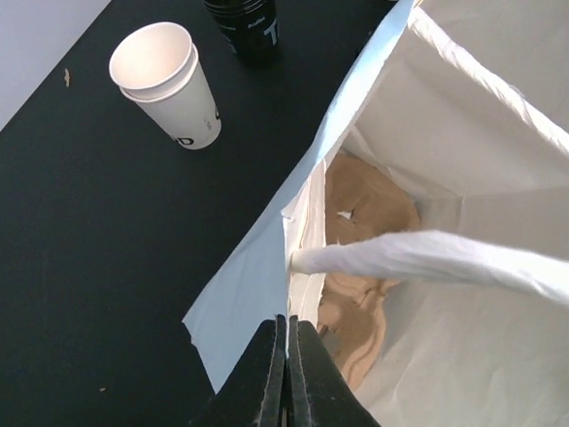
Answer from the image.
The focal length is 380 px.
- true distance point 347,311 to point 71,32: 63.1cm
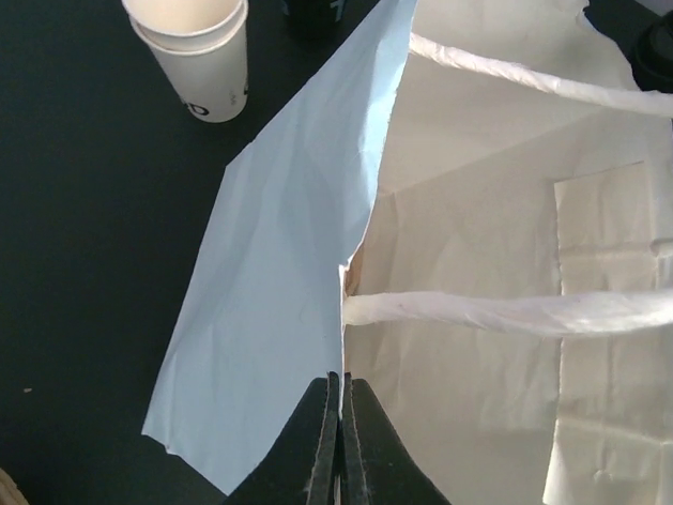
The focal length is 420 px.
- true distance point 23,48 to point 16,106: 6.8cm
